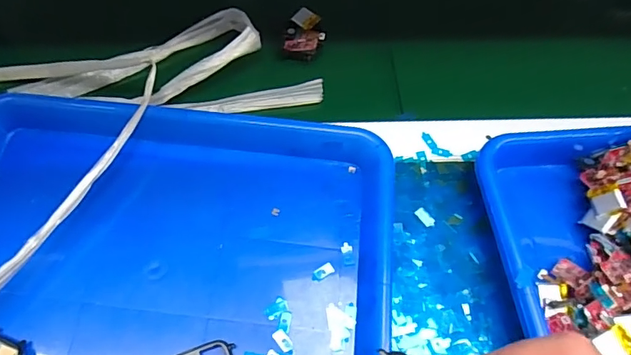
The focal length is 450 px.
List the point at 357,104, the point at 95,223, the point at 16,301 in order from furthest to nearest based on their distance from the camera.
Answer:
the point at 357,104, the point at 95,223, the point at 16,301

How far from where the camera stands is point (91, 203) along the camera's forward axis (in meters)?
0.335

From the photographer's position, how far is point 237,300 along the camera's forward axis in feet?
1.023

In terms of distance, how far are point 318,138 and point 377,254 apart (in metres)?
0.105

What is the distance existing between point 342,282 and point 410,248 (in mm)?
59

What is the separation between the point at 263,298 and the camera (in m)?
0.314

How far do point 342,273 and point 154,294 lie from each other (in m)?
0.136

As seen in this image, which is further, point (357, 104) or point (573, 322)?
point (357, 104)

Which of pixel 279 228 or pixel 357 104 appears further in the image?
pixel 357 104

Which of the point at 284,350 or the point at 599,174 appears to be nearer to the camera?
the point at 284,350

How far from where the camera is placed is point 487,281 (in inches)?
13.45

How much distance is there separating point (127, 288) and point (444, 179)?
0.260 meters

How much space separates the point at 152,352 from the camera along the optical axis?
289 mm

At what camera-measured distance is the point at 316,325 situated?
0.311 meters

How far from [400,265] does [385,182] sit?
2.48 inches

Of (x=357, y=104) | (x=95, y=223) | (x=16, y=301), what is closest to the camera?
(x=16, y=301)

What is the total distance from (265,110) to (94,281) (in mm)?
196

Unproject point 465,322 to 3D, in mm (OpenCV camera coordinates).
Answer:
(106, 104, 323)

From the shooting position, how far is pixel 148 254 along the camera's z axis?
32.1 cm

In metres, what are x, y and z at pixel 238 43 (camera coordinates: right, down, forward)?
(-0.068, -0.117, 0.396)

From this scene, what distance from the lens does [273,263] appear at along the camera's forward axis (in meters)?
0.326

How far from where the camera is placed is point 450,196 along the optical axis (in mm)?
370

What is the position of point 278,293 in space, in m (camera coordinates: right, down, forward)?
(-0.027, 0.083, 0.317)
